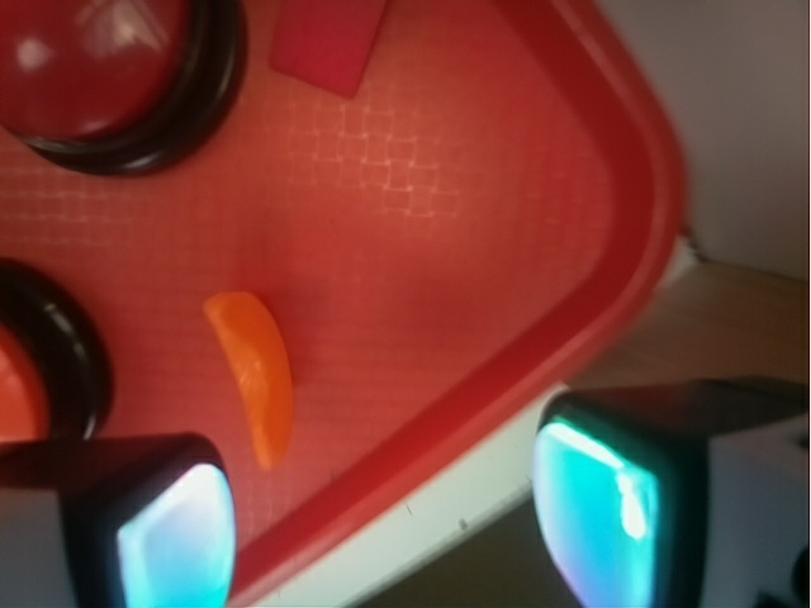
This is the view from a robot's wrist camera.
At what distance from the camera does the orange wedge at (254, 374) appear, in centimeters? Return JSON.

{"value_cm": 13.5}

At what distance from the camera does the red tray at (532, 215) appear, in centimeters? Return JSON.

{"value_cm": 15.4}

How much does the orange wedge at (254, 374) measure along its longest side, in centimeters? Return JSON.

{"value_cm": 5.7}

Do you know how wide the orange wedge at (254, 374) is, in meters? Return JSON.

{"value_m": 0.018}

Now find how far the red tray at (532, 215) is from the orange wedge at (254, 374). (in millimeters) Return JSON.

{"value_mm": 114}

